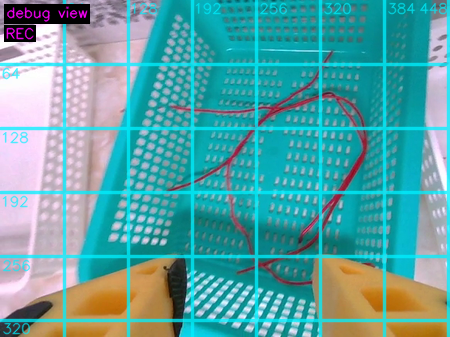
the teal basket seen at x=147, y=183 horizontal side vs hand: left
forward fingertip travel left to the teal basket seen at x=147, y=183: 20.2 cm
